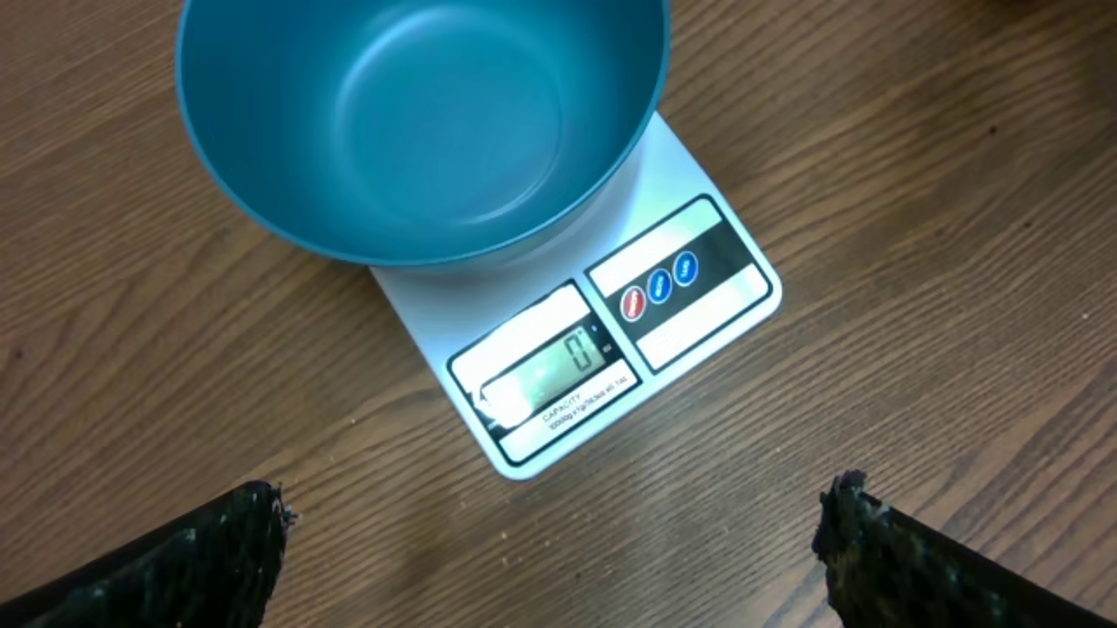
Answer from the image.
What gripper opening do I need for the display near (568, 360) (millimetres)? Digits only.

21

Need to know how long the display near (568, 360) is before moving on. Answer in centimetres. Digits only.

5.4

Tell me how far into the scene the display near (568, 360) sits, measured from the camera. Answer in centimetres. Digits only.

24.8

